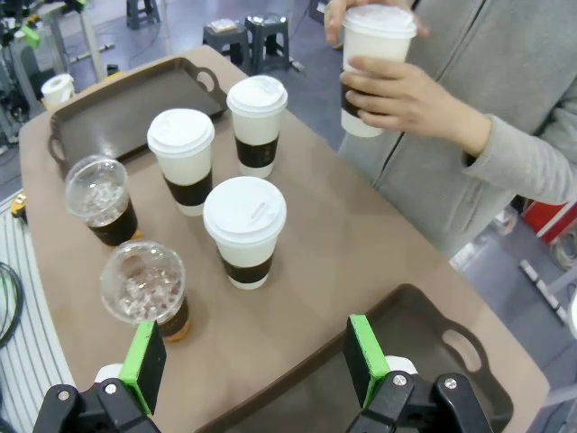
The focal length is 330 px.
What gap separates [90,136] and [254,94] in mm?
418

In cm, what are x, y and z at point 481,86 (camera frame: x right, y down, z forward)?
(27.4, -19.6, 37.7)

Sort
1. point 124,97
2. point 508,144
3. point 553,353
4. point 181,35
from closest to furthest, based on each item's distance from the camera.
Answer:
point 508,144 → point 124,97 → point 553,353 → point 181,35

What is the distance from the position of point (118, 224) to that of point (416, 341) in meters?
0.45

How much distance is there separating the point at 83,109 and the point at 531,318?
2.28m

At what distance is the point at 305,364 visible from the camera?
0.39m

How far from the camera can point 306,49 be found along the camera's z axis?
105.91 inches

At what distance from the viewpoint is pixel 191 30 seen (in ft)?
9.16

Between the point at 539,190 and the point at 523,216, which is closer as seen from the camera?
the point at 539,190

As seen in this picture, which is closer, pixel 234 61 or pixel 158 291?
pixel 158 291

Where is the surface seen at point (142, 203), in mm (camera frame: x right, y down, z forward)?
(-255, -37, 531)

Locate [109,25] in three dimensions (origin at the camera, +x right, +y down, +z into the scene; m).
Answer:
(-2.087, -2.314, 2.879)

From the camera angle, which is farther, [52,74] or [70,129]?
[52,74]

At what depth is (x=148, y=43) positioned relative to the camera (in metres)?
2.58

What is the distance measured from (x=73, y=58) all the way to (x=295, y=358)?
3.42 metres

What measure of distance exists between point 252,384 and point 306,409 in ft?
0.25

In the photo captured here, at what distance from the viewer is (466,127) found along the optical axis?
332 mm

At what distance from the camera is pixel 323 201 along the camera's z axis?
0.56 m

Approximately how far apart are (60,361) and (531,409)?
2.826 ft

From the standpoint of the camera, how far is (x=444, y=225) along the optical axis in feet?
1.82

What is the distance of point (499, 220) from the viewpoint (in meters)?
1.85

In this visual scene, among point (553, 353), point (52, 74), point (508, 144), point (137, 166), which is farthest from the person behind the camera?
point (52, 74)

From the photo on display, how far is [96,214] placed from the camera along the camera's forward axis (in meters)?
0.35
